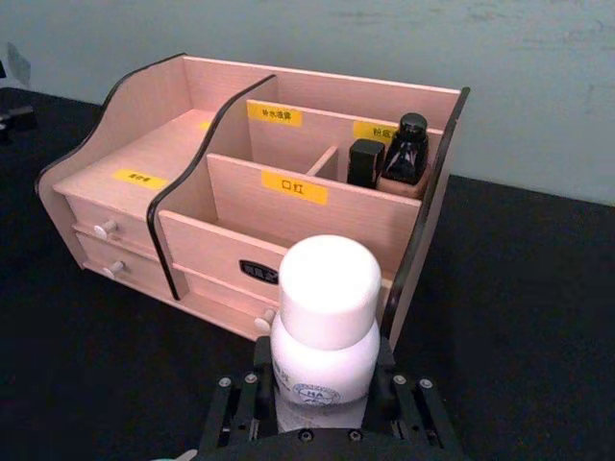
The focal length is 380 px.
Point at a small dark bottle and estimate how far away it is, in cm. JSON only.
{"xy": [405, 165], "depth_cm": 23.6}
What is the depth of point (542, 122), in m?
0.382
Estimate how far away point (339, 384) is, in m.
0.130
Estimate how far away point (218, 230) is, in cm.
23.3
